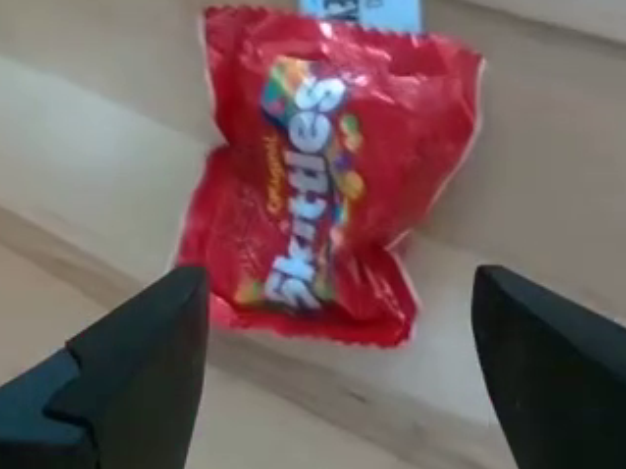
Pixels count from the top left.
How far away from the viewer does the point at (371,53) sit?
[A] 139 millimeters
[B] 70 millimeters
A
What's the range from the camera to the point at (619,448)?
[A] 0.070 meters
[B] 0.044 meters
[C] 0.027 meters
A
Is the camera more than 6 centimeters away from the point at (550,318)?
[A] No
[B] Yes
B
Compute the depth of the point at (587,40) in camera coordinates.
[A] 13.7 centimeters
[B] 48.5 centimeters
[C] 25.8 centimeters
A
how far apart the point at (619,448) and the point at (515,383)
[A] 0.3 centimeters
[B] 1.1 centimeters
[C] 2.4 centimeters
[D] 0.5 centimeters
C
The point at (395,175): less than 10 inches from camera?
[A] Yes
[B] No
A
